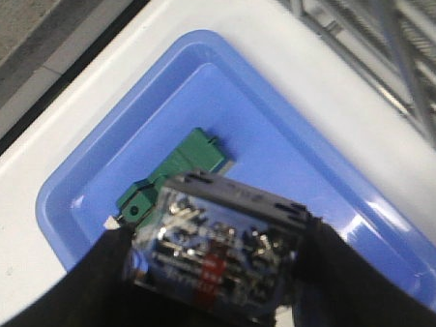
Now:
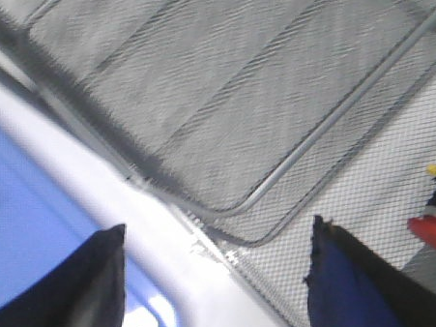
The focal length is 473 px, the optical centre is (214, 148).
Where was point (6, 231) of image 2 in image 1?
[254, 169]
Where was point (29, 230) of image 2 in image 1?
[277, 169]
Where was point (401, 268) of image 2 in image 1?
out of view
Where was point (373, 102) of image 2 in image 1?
out of view
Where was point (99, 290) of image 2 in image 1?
on the gripper
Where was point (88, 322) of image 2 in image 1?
on the gripper
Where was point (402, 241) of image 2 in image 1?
out of view
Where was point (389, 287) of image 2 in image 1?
on the gripper
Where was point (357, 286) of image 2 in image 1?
on the gripper
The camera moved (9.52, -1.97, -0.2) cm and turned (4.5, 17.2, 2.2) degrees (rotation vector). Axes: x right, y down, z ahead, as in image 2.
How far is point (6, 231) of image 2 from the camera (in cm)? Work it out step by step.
Same point in image 1: (254, 169)
Lens distortion: small
With the camera's turn undone = (254, 169) rotated by (-4.5, -17.2, -2.2) degrees = (112, 209)
Disparity in x = 112 - 6 = 106 px
Pixels from centre = 112 - 214 = -102 px
Depth = (focal length * move right - pixels from centre * move ahead) / disparity = (473 * 9.52 - (-102) * (-0.2)) / 106 = (4502.96 - 20.4) / 106 = 4482.56 / 106 = 42.3 cm
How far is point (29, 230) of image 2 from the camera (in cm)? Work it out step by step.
Same point in image 1: (277, 169)
Lens distortion: small
With the camera's turn undone = (277, 169) rotated by (-4.5, -17.2, -2.2) degrees = (135, 207)
Disparity in x = 135 - 29 = 106 px
Pixels from centre = 135 - 214 = -79 px
Depth = (focal length * move right - pixels from centre * move ahead) / disparity = (473 * 9.52 - (-79) * (-0.2)) / 106 = (4502.96 - 15.8) / 106 = 4487.16 / 106 = 42.3 cm
